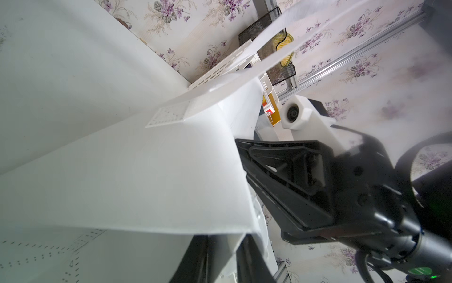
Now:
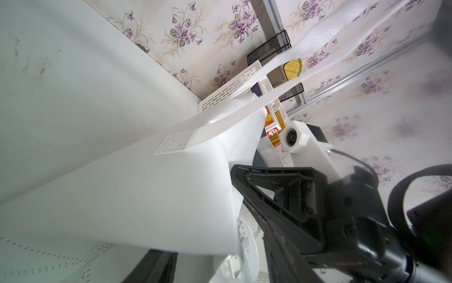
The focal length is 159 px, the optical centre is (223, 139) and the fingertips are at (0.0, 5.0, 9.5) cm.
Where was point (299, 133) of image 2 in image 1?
[301, 107]
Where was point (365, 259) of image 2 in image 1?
[380, 228]
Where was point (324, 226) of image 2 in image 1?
[334, 198]
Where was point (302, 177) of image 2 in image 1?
[308, 150]
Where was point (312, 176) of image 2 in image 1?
[318, 149]
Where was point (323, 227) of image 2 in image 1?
[332, 199]
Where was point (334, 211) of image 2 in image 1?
[343, 183]
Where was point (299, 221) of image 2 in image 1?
[307, 194]
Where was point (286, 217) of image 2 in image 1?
[293, 190]
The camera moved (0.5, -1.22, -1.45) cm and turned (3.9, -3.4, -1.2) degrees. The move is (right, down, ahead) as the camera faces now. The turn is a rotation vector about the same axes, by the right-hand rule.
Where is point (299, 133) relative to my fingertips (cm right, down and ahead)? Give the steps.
Match in image 1: (301, 107)
Lens distortion: small, but non-square pixels can throw off triangulation
Estimated depth: about 18.6 cm
Right of the camera = (x - centre x) * depth / focal length = (299 - 223) * 18.6 / 159 = 8.9 cm
Down from the camera = (y - centre y) * depth / focal length = (133 - 139) * 18.6 / 159 = -0.7 cm
From the fingertips = (right, down, depth) - fingertips = (8.9, -0.7, 18.6) - (0.0, 5.0, 9.5) = (8.9, -5.7, 9.1) cm
Would the fingertips close on that exact spot? no
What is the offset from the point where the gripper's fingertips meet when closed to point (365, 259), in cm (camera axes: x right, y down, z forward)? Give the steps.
Match in image 1: (380, 228)
Lens distortion: small
With the camera's turn undone = (380, 228) rotated by (-3.9, 3.4, 1.2) degrees = (405, 253)
Disparity in x = 405 - 365 = 40 px
Pixels from centre = 405 - 223 = 182 px
Depth = (focal length * move right - pixels from centre * move ahead) / disparity = (159 * 0.5 - 182 * (-1.45)) / 40 = (79.5 - (-263.9)) / 40 = 343.4 / 40 = 8.6 cm
Right of the camera: about 7.8 cm
Down from the camera: about 6.1 cm
From the fingertips = (right, down, depth) - fingertips = (7.8, 6.1, 8.6) - (0.0, 5.0, 9.5) = (7.8, 1.1, -0.9) cm
Would the fingertips close on that exact spot? no
